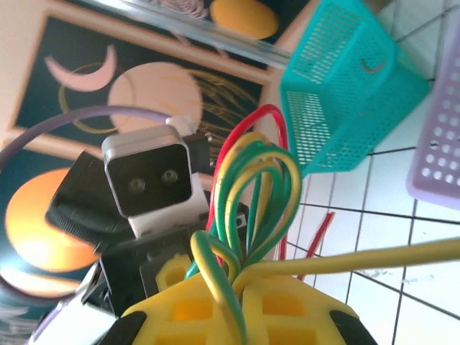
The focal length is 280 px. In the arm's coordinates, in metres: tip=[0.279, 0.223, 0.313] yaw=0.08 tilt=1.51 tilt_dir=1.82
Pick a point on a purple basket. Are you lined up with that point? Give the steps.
Purple basket: at (433, 180)
Where the gripper would land if lowered straight down: right of the image
Offset right in the image ≈ -0.022 m
Offset up in the image ≈ 0.183 m
Image right, in the arm's axes = (cos(yaw), sin(yaw)) = (cos(0.08), sin(0.08)) = (0.997, 0.080)
Image up, in the arm's axes = (-sin(yaw), cos(yaw)) = (-0.080, 0.997)
Move = offset right × image right + offset up × image up = -0.022 × (0.997, 0.080) + 0.183 × (-0.080, 0.997) = (-0.037, 0.181) m
New position = tip + move = (0.279, 0.223) + (-0.037, 0.181) = (0.242, 0.404) m
Distance to move = √((-0.037)² + 0.181²) = 0.185 m
Lined up (within 0.02 m)? 0.185 ≥ 0.02, so no
